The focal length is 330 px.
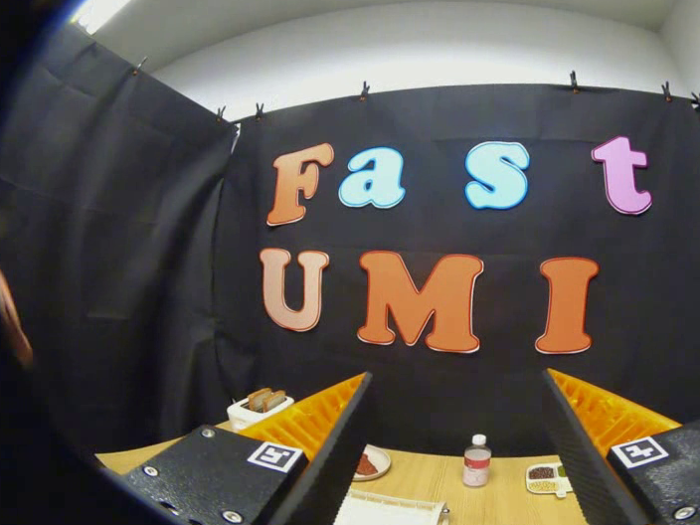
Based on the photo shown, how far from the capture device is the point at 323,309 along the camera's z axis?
992mm

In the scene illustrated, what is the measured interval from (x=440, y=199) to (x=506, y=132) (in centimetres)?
31.4

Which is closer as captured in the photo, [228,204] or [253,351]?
[253,351]

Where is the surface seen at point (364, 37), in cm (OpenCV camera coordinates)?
(-5.0, -149.4, 149.4)

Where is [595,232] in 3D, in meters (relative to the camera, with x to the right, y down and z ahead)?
(0.616, -0.084, 0.656)

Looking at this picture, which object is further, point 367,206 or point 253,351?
point 253,351

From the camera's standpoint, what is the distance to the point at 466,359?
0.772 m

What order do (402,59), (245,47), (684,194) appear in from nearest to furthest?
(684,194) < (402,59) < (245,47)

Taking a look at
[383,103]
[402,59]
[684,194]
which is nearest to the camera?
[684,194]

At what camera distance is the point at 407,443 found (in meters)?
0.811

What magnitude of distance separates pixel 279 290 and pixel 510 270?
0.726 metres

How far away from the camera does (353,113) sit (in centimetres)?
108.1

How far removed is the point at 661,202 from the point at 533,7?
5.696ft

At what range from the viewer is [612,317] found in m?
0.605

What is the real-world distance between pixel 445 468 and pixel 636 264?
31.33 inches

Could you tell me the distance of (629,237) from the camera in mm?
607

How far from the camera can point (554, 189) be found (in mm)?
721

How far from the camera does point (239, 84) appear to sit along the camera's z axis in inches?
71.05

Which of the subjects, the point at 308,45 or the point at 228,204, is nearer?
the point at 228,204

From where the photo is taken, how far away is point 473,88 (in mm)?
884

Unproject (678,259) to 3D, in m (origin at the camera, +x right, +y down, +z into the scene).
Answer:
(0.837, 0.007, 0.526)

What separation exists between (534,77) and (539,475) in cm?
176.2

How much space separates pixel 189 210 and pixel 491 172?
42.86 inches
